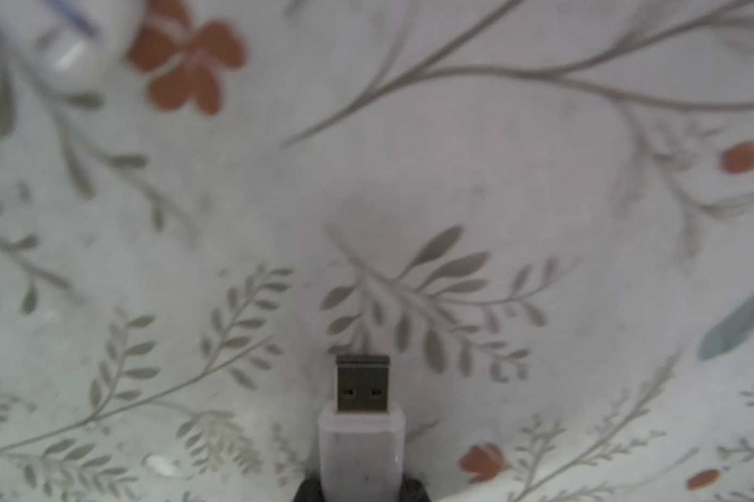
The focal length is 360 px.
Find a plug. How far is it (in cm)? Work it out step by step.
Position in the image: (363, 382)
Endpoints: (319, 454), (403, 454)
Size in the image = 403 − 319 = 84 px
Actual size ≈ 2.0 cm
Depth = focal length × actual size ÷ size in the image = 360 × 2.0 ÷ 84 = 8.6 cm
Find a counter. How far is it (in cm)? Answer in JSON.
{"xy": [576, 203], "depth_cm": 7.2}
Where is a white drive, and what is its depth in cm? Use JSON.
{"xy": [361, 451], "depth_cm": 8.4}
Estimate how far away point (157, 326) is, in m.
0.080
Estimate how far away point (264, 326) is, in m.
0.080
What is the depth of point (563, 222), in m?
0.073
